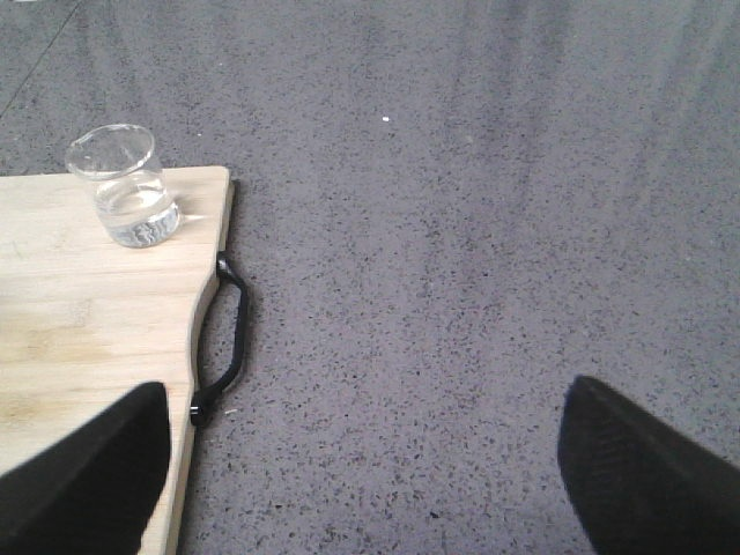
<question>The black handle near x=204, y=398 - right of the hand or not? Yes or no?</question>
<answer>no</answer>
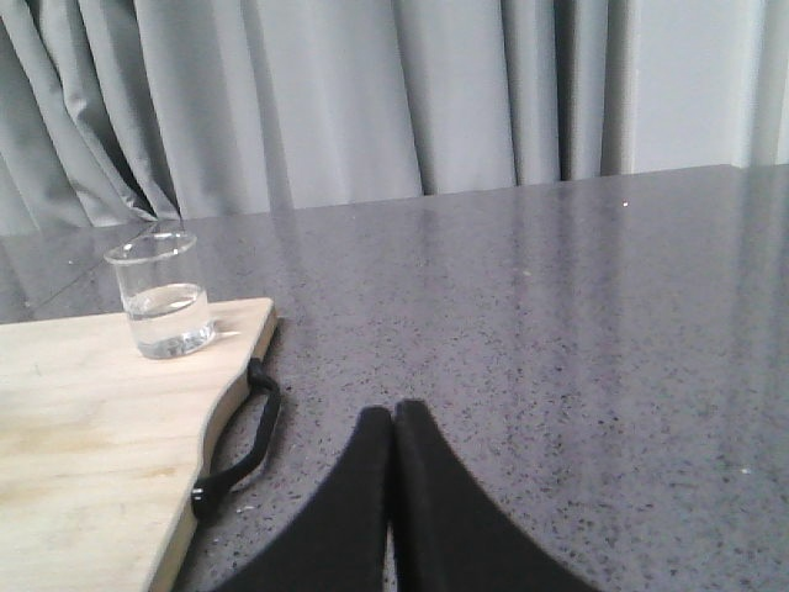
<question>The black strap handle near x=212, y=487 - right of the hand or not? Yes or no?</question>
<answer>no</answer>
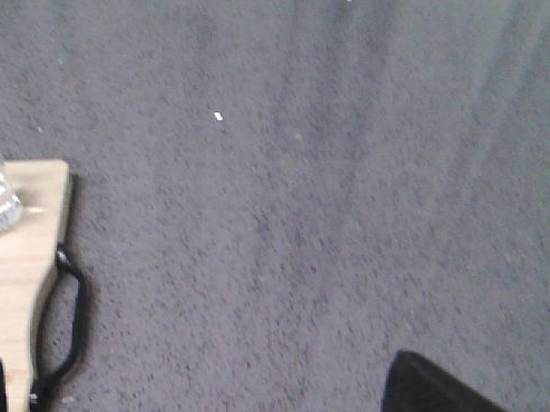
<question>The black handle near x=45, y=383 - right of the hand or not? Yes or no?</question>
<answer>no</answer>
